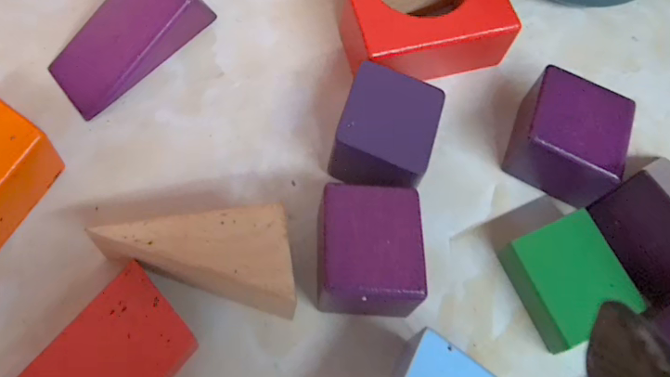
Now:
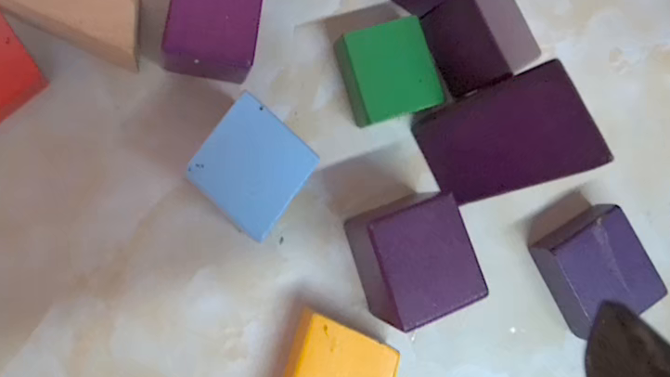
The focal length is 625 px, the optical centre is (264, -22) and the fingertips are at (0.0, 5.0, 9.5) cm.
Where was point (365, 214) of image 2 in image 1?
out of view
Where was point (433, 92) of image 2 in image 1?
[630, 297]
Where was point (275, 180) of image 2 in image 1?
out of view
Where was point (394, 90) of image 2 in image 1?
[585, 301]
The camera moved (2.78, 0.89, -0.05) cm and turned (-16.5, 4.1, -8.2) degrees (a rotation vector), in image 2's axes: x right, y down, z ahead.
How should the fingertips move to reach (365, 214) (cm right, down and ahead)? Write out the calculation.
In image 1: out of view, so can't triangulate
Estimated depth ≈ 20.2 cm
Right of the camera ≈ 3.3 cm
Down from the camera ≈ 7.2 cm
From the fingertips = (right, down, depth) − fingertips = (3.3, 7.2, 20.2) − (0.0, 5.0, 9.5) = (3.3, 2.2, 10.7) cm
Between the fingers? no
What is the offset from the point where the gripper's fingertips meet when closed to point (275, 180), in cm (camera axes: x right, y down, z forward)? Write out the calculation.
In image 1: out of view, so can't triangulate
Estimated depth ≈ 18.4 cm
Right of the camera ≈ 0.3 cm
Down from the camera ≈ 5.6 cm
From the fingertips = (right, down, depth) − fingertips = (0.3, 5.6, 18.4) − (0.0, 5.0, 9.5) = (0.3, 0.6, 8.9) cm
Between the fingers? no
